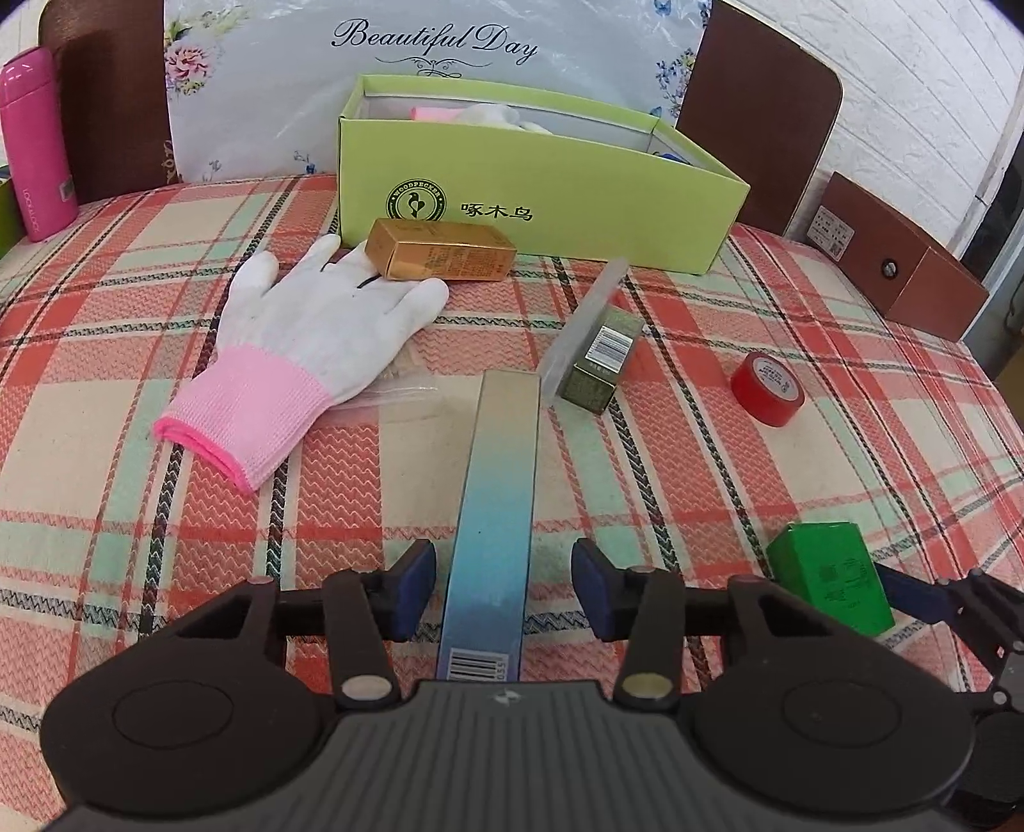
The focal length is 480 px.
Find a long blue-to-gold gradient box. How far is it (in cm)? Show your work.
Pixel: (496, 500)
Edge pixels: (458, 523), (531, 530)
Apparent size = √((531 − 458)² + (530 − 523)²) = 73 px
True size ≈ 2.2 cm
Depth = focal length × true size ÷ apparent size = 480 × 2.2 ÷ 73 = 14.5 cm
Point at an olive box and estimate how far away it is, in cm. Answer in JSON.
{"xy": [602, 362], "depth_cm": 21.7}
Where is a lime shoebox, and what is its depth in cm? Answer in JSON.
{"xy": [532, 205], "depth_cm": 27.4}
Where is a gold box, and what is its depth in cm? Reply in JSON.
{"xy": [442, 250], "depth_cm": 24.1}
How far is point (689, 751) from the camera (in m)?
0.04
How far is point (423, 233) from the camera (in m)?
0.24
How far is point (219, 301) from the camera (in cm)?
22.7
